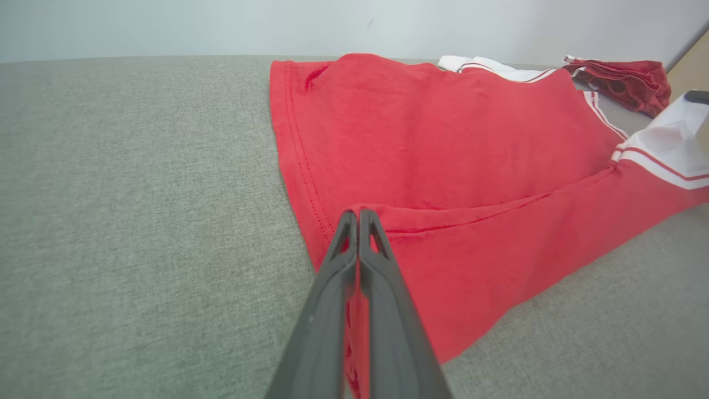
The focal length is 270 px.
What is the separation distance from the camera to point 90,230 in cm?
13.3

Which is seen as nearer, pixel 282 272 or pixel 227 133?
pixel 282 272

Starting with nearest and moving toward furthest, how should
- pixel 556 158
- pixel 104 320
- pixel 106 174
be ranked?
pixel 104 320 < pixel 106 174 < pixel 556 158

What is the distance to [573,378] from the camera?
0.142 m

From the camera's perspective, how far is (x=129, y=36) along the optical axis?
1.219ft

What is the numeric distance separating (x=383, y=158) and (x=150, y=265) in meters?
0.155

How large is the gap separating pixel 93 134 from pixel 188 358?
0.172 metres

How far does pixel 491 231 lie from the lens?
174 millimetres

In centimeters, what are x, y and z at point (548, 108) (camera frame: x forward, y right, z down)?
(32.2, 23.9, -12.8)

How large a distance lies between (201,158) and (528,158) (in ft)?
0.892

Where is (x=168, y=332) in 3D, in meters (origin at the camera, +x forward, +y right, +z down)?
(0.114, -0.082, 0.053)

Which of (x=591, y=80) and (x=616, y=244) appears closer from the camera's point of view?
(x=616, y=244)

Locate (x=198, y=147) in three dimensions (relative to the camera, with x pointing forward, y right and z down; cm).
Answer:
(18.2, -10.7, -4.4)

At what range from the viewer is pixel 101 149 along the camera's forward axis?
6.61 inches

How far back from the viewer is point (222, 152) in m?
0.182

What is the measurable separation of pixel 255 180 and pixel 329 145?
0.059 meters

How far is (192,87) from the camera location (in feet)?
0.762

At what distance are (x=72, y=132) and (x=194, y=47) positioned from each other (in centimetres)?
32.4

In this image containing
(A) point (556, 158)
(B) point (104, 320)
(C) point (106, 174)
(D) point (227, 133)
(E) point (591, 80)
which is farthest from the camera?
(E) point (591, 80)

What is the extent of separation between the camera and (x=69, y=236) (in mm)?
129

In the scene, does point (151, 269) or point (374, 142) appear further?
point (374, 142)

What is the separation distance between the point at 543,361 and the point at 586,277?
0.079 meters

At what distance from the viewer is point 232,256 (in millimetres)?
139
